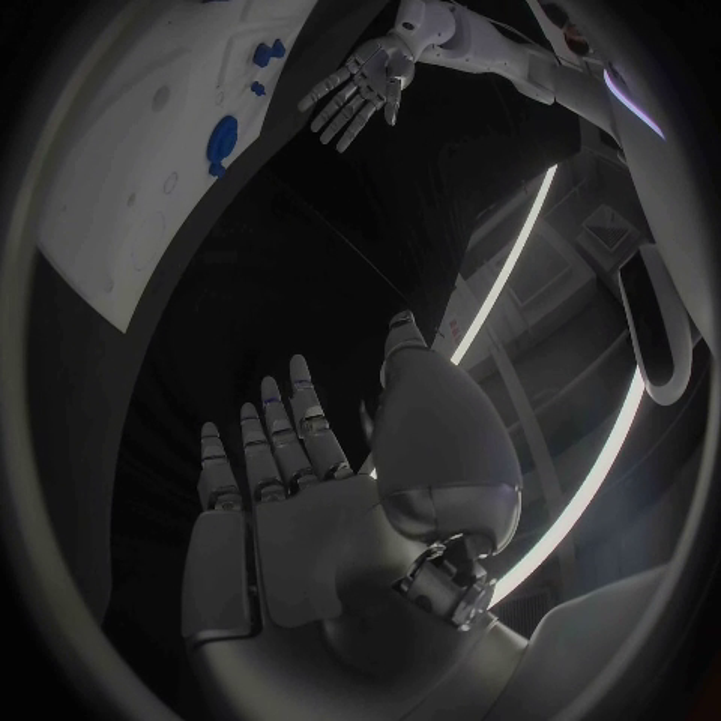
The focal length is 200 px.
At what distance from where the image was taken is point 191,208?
225mm

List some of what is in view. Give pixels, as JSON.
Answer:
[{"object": "board", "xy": [135, 197]}]

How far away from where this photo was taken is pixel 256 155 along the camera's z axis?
0.346m

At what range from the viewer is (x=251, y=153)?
1.057 feet
